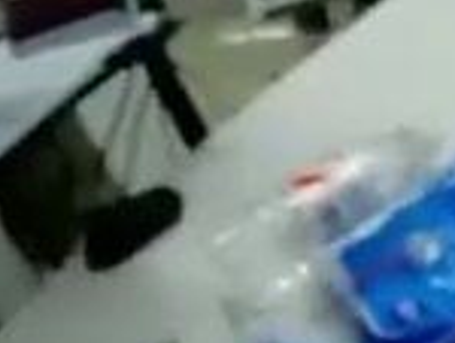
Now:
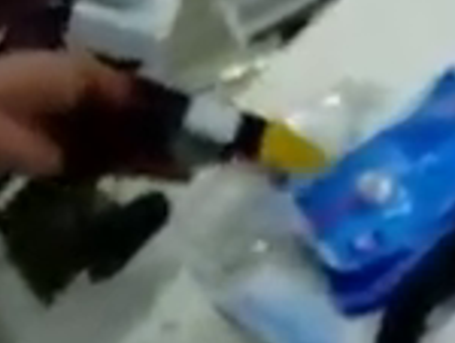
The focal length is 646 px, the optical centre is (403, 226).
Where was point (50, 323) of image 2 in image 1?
[41, 308]
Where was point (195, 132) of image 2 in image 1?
moved
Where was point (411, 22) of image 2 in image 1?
[454, 51]
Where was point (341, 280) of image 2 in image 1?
out of view
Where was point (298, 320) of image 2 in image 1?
out of view
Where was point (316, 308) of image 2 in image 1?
out of view
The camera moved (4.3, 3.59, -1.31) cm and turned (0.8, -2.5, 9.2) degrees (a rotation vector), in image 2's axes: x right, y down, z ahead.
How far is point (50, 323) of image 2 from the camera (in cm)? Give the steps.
In image 1: (41, 308)
Lens distortion: too large to triangulate
Depth by eye ≈ 51.5 cm
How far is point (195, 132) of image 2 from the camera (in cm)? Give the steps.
In image 1: it moved, so can't triangulate
Depth by eye ≈ 35.6 cm
